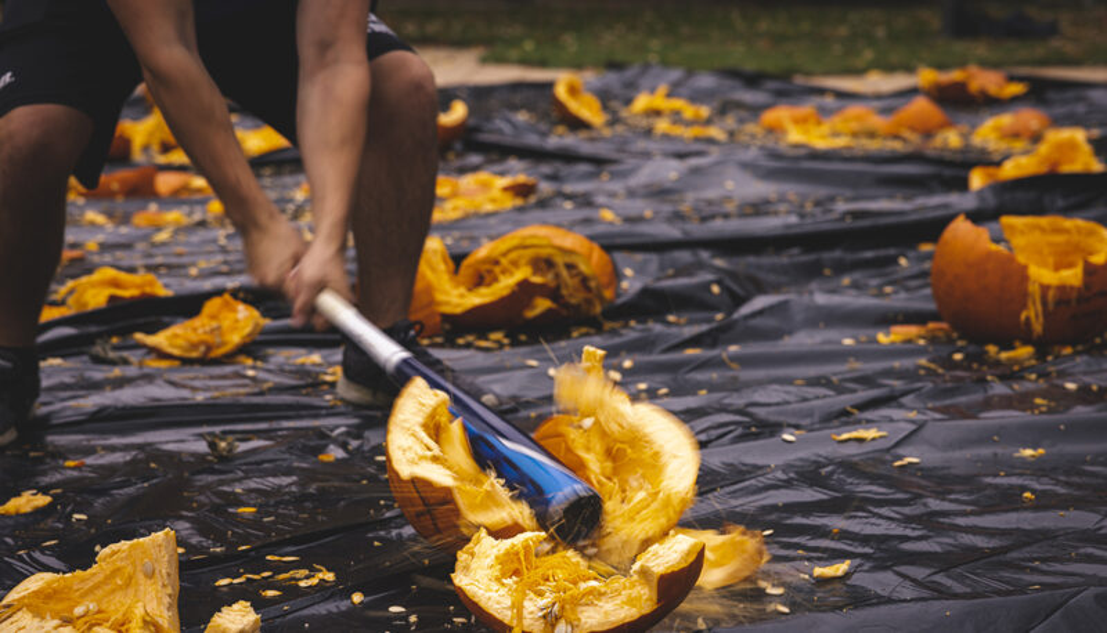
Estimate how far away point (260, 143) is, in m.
6.01
